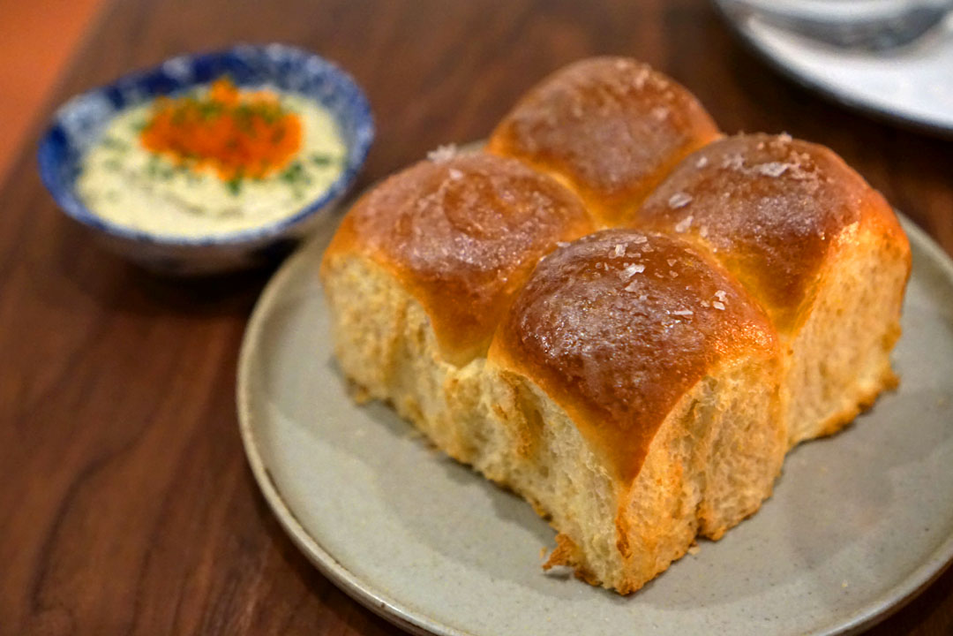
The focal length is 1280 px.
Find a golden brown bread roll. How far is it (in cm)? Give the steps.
Position in the image: (621, 311)
Opposite edges: (326, 291), (897, 325)
Span in pixels = √((897 - 326)² + (325 - 291)²) = 572 px
Actual span ≈ 13.0 cm
Depth = focal length · actual span / span in pixels = 1280 · 13.0 / 572 = 29.1 cm
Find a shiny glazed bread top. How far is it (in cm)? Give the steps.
Position in the image: (626, 335)
Opposite edges: (489, 358), (754, 306)
Span in pixels = √((754 - 489)² + (358 - 306)²) = 270 px
Actual span ≈ 5.7 cm
Depth = focal length · actual span / span in pixels = 1280 · 5.7 / 270 = 27.0 cm
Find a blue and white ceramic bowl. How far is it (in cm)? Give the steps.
Position in the image: (178, 79)
Opposite edges: (47, 187), (370, 112)
Span in pixels = √((370 - 47)² + (187 - 112)²) = 332 px
Actual span ≈ 10.5 cm
Depth = focal length · actual span / span in pixels = 1280 · 10.5 / 332 = 40.5 cm
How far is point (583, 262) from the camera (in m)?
0.278
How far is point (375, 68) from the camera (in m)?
0.481
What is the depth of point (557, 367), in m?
0.267
